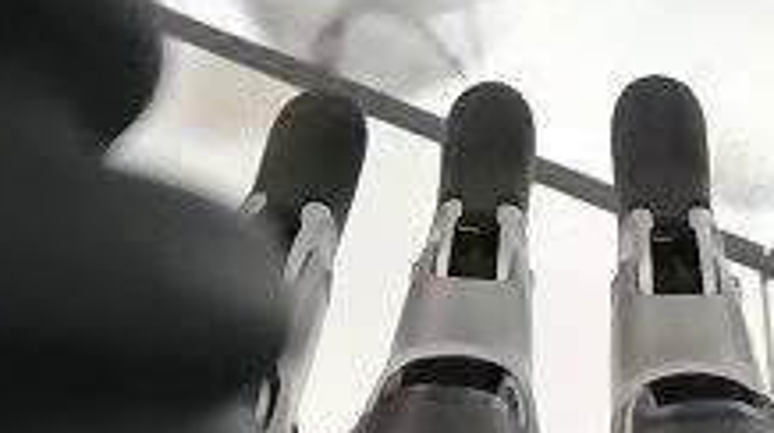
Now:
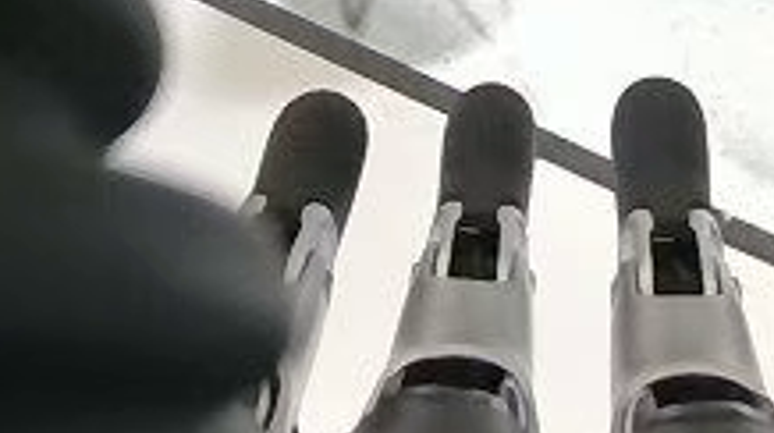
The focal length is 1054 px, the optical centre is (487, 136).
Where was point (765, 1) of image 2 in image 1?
out of view
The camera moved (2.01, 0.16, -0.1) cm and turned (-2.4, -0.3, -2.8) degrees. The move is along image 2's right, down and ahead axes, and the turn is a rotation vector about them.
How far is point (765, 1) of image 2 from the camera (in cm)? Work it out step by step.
Match in image 1: out of view, so can't triangulate
Depth ≈ 57.5 cm
